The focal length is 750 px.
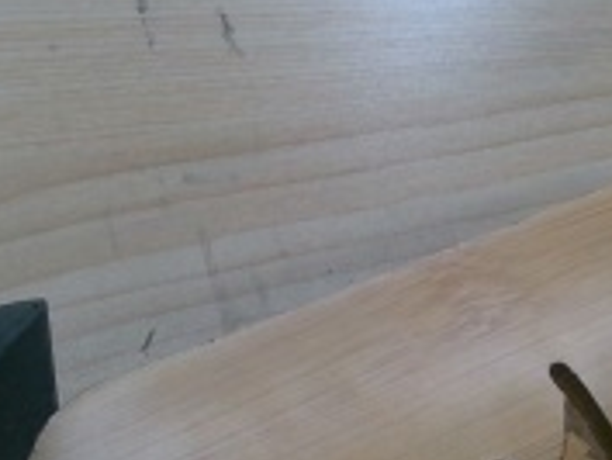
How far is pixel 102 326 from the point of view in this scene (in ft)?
0.489

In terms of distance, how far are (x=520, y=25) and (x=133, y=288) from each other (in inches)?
5.65

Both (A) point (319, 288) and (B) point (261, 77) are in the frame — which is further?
(B) point (261, 77)

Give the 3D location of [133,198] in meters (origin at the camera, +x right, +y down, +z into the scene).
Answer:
(-0.038, -0.007, 0.168)

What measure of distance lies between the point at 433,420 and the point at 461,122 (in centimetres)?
12.7

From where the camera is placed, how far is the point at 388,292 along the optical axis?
0.093 m

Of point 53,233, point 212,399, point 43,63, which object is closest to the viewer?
point 212,399

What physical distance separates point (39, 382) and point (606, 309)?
0.070m

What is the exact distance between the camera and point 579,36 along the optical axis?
230 millimetres

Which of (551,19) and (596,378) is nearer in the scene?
(596,378)

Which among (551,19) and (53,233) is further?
(551,19)

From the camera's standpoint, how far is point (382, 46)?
0.212 metres

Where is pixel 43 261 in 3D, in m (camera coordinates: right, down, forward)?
(-0.054, 0.007, 0.155)

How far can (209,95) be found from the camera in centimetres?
19.0

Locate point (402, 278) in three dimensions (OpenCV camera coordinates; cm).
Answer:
(1.2, 0.6, 9.4)

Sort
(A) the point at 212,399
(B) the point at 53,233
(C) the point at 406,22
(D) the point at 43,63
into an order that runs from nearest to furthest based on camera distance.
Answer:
(A) the point at 212,399 → (B) the point at 53,233 → (D) the point at 43,63 → (C) the point at 406,22

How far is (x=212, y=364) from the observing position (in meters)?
0.086

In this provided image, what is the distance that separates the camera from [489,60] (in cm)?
21.7

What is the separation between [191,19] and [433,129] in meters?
0.071

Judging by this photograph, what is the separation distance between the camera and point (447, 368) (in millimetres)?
89

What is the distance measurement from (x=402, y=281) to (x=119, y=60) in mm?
125

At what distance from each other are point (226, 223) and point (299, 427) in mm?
90

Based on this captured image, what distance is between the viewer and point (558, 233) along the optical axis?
100 mm
